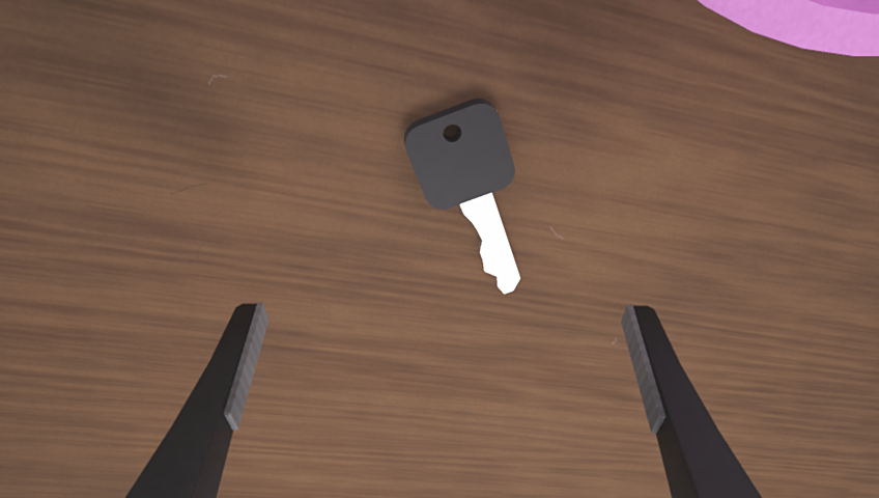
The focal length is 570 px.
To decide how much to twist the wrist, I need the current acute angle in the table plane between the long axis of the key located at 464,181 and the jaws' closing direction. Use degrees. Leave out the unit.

71

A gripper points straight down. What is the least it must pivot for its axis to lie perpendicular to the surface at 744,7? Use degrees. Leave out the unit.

0

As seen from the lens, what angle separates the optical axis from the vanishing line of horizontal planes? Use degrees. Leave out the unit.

57

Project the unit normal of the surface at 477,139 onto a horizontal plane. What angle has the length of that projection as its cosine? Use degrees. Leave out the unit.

90

